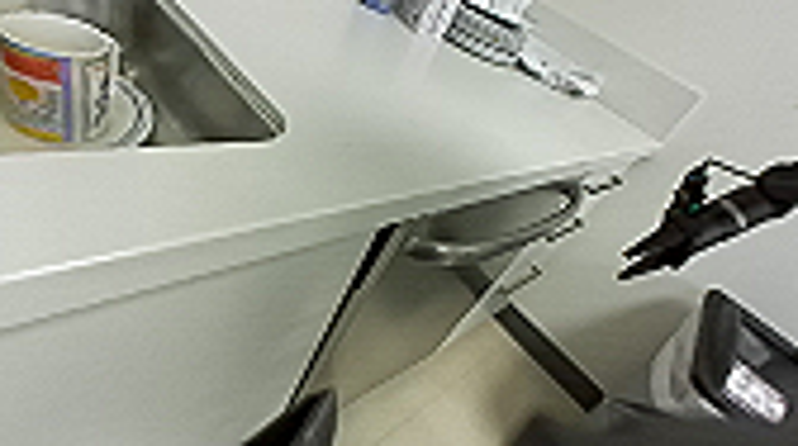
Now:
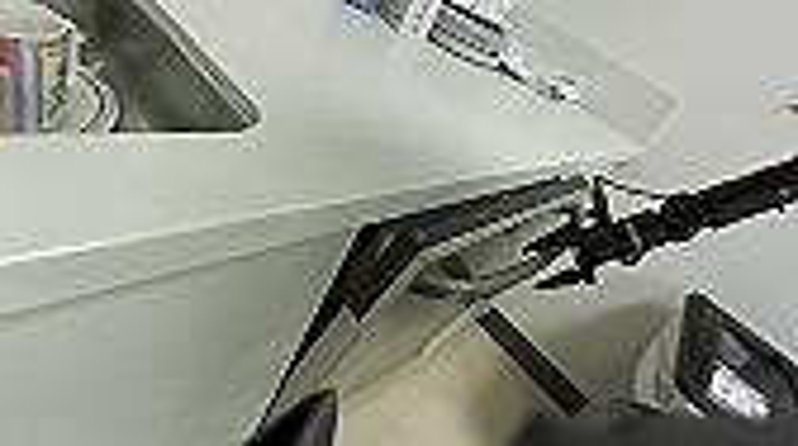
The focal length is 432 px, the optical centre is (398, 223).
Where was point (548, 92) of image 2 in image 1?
[565, 88]
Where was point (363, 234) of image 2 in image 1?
[381, 234]
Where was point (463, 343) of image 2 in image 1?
[480, 339]
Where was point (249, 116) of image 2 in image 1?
[276, 124]
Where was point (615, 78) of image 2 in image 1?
[634, 73]
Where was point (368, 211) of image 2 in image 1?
[386, 212]
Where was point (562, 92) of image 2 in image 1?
[580, 88]
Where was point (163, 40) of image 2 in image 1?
[193, 49]
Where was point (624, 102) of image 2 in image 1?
[643, 97]
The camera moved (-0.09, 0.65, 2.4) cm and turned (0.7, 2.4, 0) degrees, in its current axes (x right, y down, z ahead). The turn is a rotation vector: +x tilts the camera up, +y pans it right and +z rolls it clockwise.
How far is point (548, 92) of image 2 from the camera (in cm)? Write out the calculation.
Same point in image 1: (565, 88)
Lens distortion: small
With the camera's turn undone = (565, 88) rotated by (-0.7, -2.4, 0) degrees = (544, 96)
Parallax in x = 544 - 548 = -4 px, too small to triangulate
Depth by eye ~ 119.7 cm
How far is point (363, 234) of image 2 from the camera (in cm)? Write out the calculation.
Same point in image 1: (381, 234)
Lens distortion: small
With the camera's turn undone = (381, 234) rotated by (-0.7, -2.4, 0) degrees = (363, 239)
Parallax in y = 239 - 234 = 5 px, too small to triangulate
Depth by eye ~ 49.7 cm
